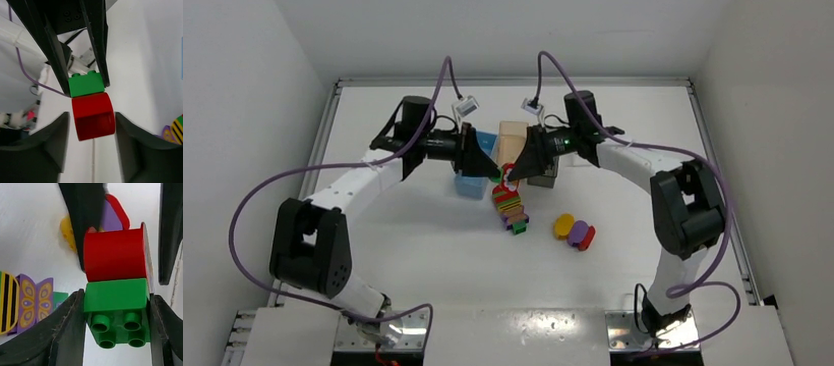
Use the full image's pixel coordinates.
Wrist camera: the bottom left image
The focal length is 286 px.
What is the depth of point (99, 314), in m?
0.138
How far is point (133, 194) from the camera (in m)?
0.503
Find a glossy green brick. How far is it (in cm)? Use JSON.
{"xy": [115, 296], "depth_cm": 14.0}
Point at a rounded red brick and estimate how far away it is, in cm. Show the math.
Pixel: (115, 256)
Edges: (83, 257), (146, 252)
Size in pixels = √((146 − 83)² + (257 − 252)²) = 63 px
Actual size ≈ 3.4 cm
Depth = focal length × actual size ÷ size in pixels = 286 × 3.4 ÷ 63 = 15.4 cm
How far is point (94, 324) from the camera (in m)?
0.135
